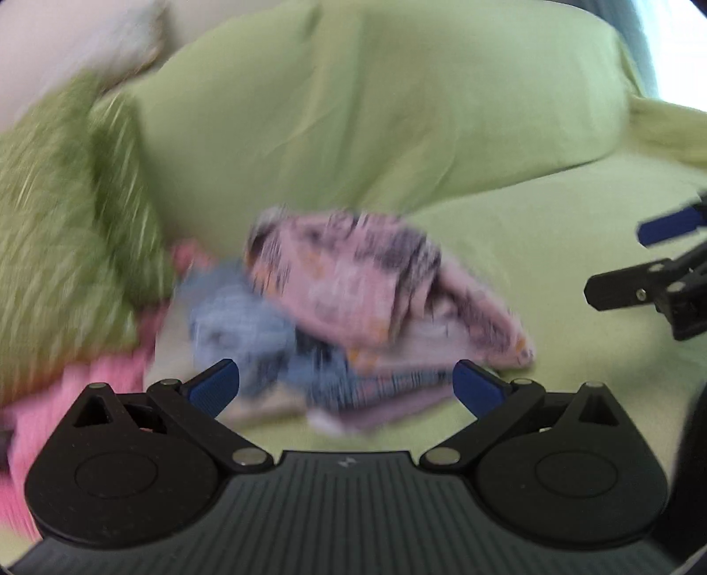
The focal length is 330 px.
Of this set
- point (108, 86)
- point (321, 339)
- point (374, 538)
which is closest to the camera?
point (374, 538)

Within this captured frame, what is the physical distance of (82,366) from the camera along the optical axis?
0.242 metres

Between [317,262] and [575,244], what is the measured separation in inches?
14.42

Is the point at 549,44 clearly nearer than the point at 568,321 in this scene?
No

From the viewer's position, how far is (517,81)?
0.486 meters

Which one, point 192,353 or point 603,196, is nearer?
point 192,353

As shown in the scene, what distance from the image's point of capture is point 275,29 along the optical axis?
14.70 inches

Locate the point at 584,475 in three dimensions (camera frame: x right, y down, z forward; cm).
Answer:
(4.8, 3.7, 4.7)

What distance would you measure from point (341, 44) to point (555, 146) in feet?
1.633

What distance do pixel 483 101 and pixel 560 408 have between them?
1.913 ft

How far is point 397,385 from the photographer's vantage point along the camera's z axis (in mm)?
228

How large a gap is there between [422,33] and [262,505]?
0.600 metres

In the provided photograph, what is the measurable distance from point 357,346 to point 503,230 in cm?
35.8

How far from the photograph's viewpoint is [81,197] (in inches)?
9.88

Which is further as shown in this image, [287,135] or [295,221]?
[287,135]

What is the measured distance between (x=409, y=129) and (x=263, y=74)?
250 millimetres

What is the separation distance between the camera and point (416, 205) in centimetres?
56.6

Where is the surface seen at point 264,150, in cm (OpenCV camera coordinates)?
(-13.1, -21.7, 46.2)

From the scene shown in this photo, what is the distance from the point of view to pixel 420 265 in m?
0.215

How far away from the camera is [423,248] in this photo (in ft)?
0.726

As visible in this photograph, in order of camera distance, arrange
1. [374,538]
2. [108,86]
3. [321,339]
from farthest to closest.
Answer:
[108,86]
[321,339]
[374,538]

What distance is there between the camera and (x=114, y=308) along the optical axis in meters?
0.258

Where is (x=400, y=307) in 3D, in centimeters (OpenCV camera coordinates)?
(3.1, 0.9, 20.4)
